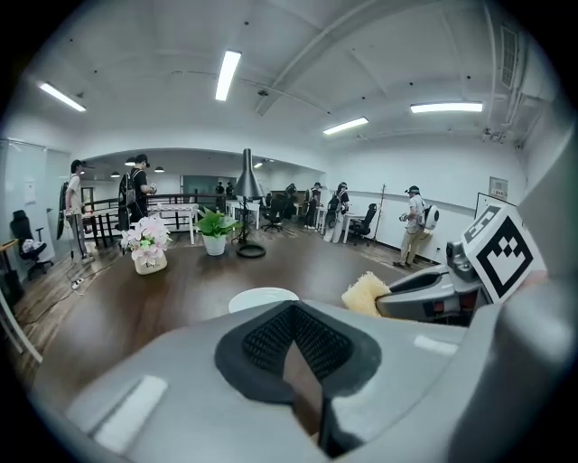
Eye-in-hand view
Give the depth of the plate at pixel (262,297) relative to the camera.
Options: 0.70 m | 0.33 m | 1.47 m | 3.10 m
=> 0.33 m
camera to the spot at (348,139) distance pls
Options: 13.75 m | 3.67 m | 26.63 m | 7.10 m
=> 3.67 m
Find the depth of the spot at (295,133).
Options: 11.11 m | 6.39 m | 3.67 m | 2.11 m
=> 3.67 m
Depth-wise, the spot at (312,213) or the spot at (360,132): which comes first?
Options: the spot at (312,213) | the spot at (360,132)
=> the spot at (360,132)
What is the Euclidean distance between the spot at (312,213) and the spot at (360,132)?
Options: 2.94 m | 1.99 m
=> 2.94 m
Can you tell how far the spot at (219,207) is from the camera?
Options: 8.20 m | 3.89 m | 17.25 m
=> 3.89 m
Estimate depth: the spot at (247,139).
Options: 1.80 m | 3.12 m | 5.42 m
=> 3.12 m
